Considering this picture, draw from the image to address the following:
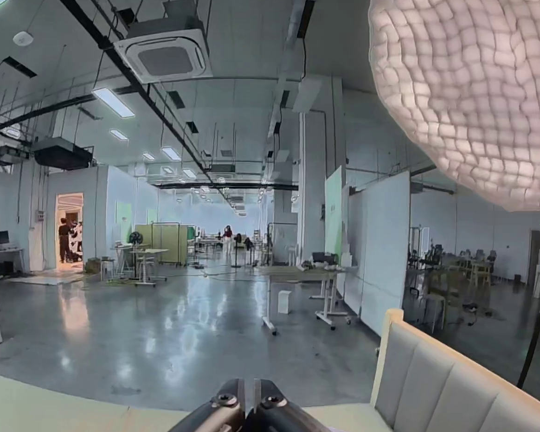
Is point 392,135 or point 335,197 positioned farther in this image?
point 392,135

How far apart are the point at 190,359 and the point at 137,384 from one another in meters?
0.585

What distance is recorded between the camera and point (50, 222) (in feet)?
18.692

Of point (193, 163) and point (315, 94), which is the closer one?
point (315, 94)

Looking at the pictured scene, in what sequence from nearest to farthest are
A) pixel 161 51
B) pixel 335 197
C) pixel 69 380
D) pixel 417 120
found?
pixel 417 120 < pixel 69 380 < pixel 161 51 < pixel 335 197

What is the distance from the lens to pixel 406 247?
7.460ft

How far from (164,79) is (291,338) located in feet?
12.059

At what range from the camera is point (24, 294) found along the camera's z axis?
11.076 ft

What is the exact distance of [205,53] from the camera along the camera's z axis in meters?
2.795

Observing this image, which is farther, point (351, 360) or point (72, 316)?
point (72, 316)

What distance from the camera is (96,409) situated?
0.623 metres

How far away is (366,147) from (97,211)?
7199mm

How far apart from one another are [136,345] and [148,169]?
5.993m

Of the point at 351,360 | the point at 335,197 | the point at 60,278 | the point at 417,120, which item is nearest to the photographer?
the point at 417,120

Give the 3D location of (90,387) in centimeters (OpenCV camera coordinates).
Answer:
(-131.6, 119.0, 132.0)

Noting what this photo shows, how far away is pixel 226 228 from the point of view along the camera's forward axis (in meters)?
6.567

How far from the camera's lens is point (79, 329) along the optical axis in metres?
2.363

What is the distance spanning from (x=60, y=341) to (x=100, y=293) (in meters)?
2.286

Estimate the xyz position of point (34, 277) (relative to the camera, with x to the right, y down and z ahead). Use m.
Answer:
(-5.877, 1.198, 4.677)

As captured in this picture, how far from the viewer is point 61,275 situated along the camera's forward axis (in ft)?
16.459

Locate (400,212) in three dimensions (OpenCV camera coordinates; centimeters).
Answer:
(128.2, -7.6, 243.1)

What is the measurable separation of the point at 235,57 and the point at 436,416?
250.10 inches

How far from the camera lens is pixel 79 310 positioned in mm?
3013
